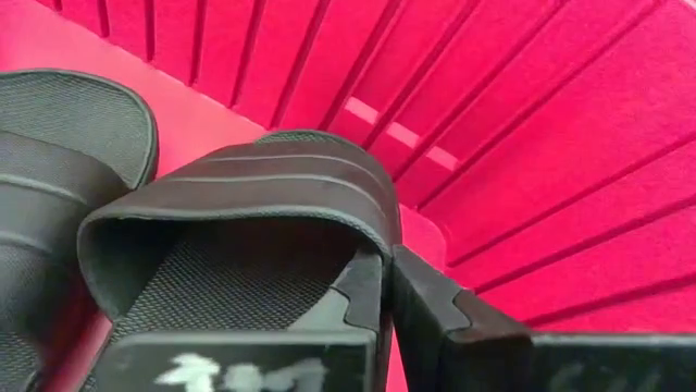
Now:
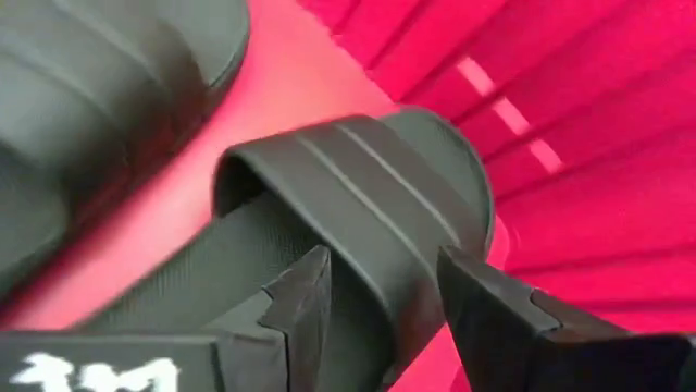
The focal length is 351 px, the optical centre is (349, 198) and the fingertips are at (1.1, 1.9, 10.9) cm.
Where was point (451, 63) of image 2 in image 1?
[339, 106]
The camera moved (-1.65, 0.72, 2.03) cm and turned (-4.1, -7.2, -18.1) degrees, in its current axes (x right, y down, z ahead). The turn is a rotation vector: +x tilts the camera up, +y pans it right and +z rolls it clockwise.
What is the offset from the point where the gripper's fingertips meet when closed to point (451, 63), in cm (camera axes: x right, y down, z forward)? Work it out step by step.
Same point in image 1: (339, 106)
Lens distortion: small
Corrected for the turn = (339, 106) rotated by (4.1, 7.2, 18.1) degrees = (417, 86)
Shift in x = 417 − 451 = -34 px
Pixels from centre = 417 − 349 = 68 px
Depth = (focal length × move right − pixels from centre × move ahead) ÷ shift = (351 × (-1.65) − 68 × 2.03) ÷ (-34) = (-579.15 − 138.04) ÷ (-34) = -717.19 ÷ (-34) = 21.1 cm
Right of the camera = (x − centre x) × depth ÷ focal length = (451 − 349) × 21.1 ÷ 351 = 6.1 cm
Down from the camera = (y − centre y) × depth ÷ focal length = (63 − 198) × 21.1 ÷ 351 = -8.1 cm
From the fingertips = (right, down, depth) − fingertips = (6.1, -8.1, 21.1) − (1.1, 1.9, 10.9) = (5.0, -10.0, 10.2) cm
Would the fingertips close on that exact spot? no
